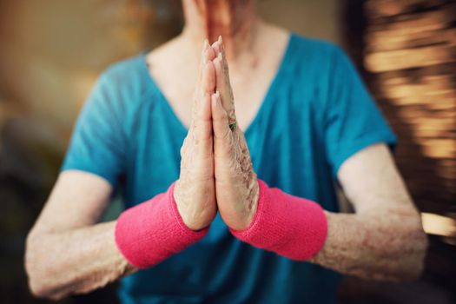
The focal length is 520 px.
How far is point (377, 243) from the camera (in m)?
0.528
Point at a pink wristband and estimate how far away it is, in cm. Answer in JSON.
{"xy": [286, 225], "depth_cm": 47.8}
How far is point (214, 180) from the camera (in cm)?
46.6
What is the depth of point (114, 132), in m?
0.586
